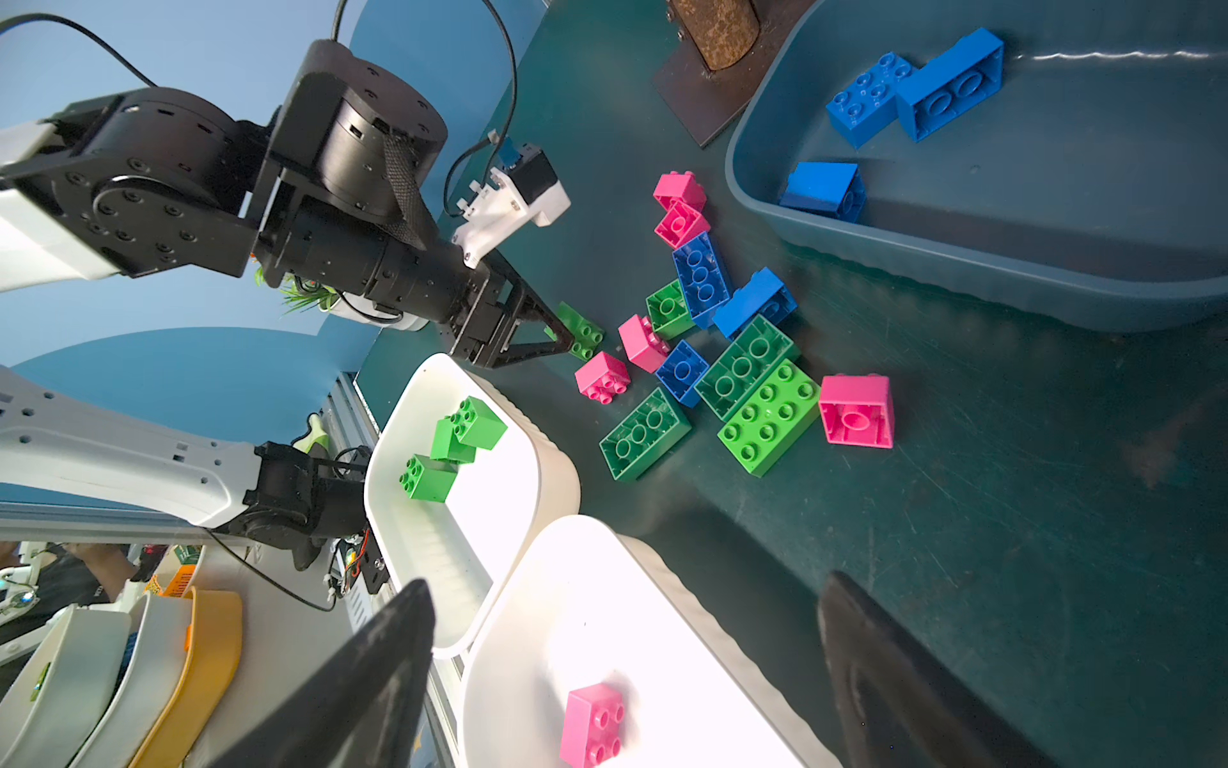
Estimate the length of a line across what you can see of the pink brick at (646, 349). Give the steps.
True size ≈ 4.2 cm
Edge pixels: (625, 321), (659, 366)
Size in pixels = √((659 - 625)² + (366 - 321)²) = 56 px
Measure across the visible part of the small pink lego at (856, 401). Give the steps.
True size ≈ 3.9 cm
Edge pixels: (856, 376), (856, 445)
Size in pixels = 445 - 376 = 69 px
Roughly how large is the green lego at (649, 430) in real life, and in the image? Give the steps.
True size ≈ 7.0 cm
Edge pixels: (610, 468), (677, 404)
Size in pixels = √((677 - 610)² + (468 - 404)²) = 93 px
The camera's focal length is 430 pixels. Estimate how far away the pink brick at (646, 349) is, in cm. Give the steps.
Depth = focal length × true size / size in pixels = 430 × 4.2 / 56 = 32.2 cm
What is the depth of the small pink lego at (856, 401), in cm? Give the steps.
Depth = focal length × true size / size in pixels = 430 × 3.9 / 69 = 24.3 cm
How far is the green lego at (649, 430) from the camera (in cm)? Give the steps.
Depth = focal length × true size / size in pixels = 430 × 7.0 / 93 = 32.4 cm
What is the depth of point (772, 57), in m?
0.37
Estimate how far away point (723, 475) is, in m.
0.29
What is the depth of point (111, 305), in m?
0.56
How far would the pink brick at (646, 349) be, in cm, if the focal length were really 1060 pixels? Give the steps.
Depth = focal length × true size / size in pixels = 1060 × 4.2 / 56 = 79.5 cm
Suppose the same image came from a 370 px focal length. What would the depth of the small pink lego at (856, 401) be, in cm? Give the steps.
Depth = focal length × true size / size in pixels = 370 × 3.9 / 69 = 20.9 cm
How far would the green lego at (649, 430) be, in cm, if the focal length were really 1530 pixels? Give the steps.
Depth = focal length × true size / size in pixels = 1530 × 7.0 / 93 = 115.2 cm
